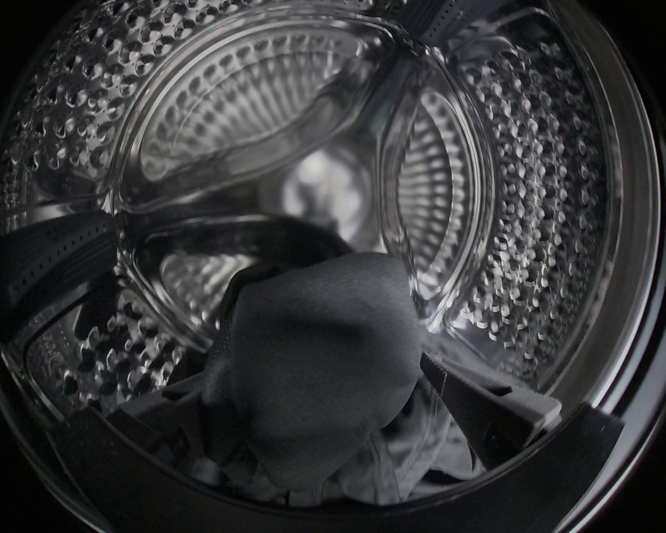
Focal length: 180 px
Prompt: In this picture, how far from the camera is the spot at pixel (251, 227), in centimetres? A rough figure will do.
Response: roughly 15 centimetres

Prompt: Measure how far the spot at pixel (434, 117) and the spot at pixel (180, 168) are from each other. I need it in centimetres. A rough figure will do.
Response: roughly 31 centimetres

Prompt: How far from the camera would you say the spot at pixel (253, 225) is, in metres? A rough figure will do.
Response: roughly 0.15 metres

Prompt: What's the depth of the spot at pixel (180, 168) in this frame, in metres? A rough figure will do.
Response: roughly 0.12 metres

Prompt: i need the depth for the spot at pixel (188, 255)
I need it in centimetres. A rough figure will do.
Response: roughly 16 centimetres

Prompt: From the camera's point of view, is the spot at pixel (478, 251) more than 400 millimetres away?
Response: no

